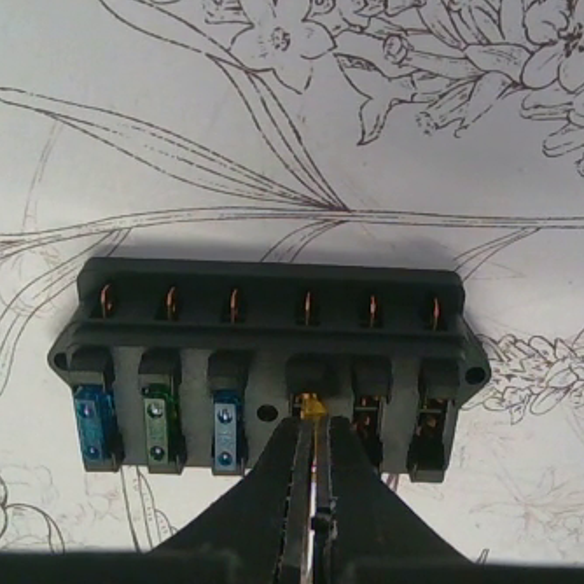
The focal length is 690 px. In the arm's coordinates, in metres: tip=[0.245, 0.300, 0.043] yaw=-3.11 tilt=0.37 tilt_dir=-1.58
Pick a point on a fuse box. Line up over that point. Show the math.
Fuse box: pixel (268, 366)
Spot straight below the gripper: (295, 405)
Offset right in the picture ~ -0.007 m
Offset up in the picture ~ 0.007 m
Picture right, in the arm's axes = (cos(yaw), sin(yaw)) = (cos(-3.11), sin(-3.11)) = (-1.000, -0.032)
Picture up, in the arm's axes = (-sin(yaw), cos(yaw)) = (0.032, -1.000)
Move = offset right * picture right + offset up * picture up = -0.007 * (-1.000, -0.032) + 0.007 * (0.032, -1.000) = (0.007, -0.007) m
Target = tip + move = (0.245, 0.300) + (0.007, -0.007) = (0.252, 0.293) m
Distance to move = sqrt(0.007**2 + (-0.007)**2) = 0.010 m
Lined up before the move (within 0.02 m)? 0.010 < 0.02, so yes
